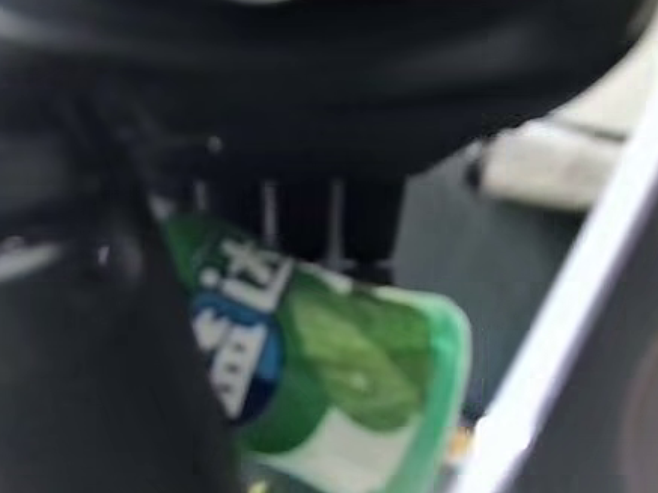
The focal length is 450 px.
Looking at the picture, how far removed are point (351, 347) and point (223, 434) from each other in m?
0.030

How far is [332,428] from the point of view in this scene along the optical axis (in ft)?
0.270

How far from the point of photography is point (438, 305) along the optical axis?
9.2 centimetres

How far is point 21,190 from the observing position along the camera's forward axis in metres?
0.048

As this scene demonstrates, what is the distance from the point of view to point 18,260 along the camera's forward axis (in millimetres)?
47

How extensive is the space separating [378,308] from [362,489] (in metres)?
0.035

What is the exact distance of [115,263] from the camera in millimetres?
51

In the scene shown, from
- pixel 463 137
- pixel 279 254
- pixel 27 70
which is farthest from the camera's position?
pixel 279 254

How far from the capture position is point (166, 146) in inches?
2.58

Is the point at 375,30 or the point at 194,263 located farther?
the point at 194,263

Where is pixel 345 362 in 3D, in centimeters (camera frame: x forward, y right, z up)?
(8.3, 0.3, -2.1)

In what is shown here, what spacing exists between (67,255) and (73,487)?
0.094ft

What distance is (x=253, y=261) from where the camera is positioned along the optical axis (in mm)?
87

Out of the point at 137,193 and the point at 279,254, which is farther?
the point at 279,254

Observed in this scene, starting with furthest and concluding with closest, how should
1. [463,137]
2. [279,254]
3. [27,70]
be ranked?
[279,254] > [463,137] > [27,70]

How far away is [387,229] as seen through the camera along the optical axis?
0.385ft

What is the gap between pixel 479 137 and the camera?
68mm

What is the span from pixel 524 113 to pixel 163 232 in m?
0.049

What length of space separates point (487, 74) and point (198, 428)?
57 millimetres

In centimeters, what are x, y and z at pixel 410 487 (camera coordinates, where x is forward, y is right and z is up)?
(8.5, 1.5, -4.6)

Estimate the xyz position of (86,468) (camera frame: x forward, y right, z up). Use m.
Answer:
(0.051, -0.029, -0.027)

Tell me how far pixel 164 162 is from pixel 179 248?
0.016 m

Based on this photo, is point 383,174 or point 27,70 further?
point 383,174
